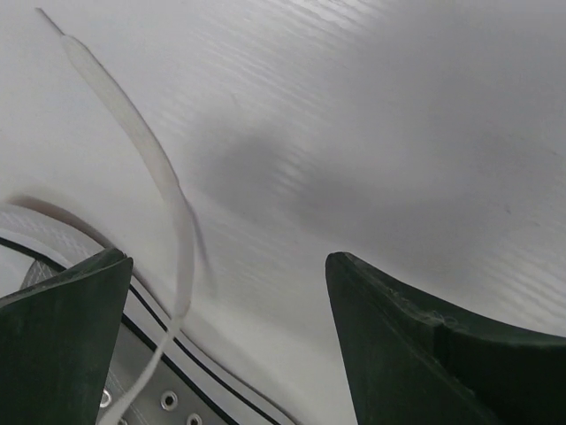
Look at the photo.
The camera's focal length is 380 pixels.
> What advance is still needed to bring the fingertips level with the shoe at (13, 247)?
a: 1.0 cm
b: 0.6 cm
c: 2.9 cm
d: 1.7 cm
c
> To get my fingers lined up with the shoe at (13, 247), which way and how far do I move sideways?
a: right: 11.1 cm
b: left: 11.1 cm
b
